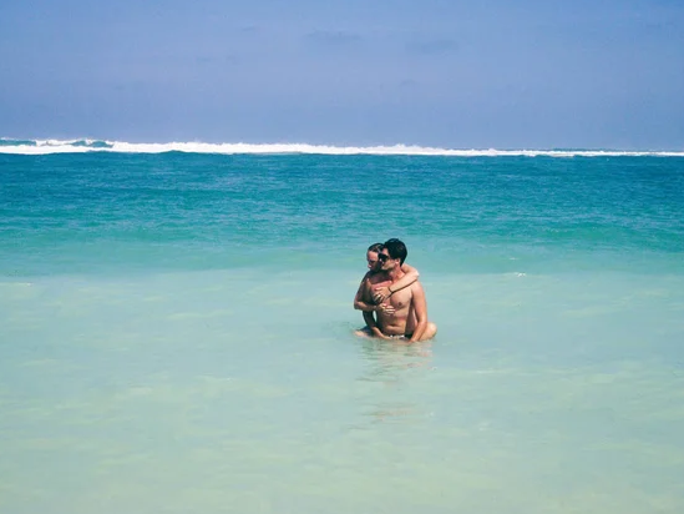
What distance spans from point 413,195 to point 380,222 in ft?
18.8

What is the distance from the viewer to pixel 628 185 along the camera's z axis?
25779 mm

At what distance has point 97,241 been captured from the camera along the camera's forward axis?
500 inches

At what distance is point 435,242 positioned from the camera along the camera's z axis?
1304cm

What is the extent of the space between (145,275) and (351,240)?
4085 mm

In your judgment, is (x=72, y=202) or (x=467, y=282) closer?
(x=467, y=282)

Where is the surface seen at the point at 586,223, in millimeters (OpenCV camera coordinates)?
(4438, -600, 15119)

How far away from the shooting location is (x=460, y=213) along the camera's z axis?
16.8m

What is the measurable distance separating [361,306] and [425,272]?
157 inches

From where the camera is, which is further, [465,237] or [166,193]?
[166,193]

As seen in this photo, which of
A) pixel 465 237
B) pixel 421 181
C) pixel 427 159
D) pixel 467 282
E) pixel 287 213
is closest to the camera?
pixel 467 282

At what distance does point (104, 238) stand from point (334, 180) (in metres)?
14.1

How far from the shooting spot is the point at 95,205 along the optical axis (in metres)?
17.5

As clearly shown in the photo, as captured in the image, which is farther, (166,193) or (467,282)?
(166,193)

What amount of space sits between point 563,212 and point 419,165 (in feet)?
72.6

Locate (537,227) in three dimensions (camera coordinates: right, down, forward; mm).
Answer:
(3461, -518, 14710)

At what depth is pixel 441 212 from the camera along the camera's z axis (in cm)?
1707

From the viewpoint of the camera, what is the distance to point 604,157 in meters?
55.4

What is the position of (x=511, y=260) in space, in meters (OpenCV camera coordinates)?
(2.32, 0.04, 11.39)

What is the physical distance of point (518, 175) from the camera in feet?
101

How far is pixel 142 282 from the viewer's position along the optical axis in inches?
371

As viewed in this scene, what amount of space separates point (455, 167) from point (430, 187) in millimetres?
13557

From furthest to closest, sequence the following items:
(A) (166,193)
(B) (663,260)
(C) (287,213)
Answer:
1. (A) (166,193)
2. (C) (287,213)
3. (B) (663,260)
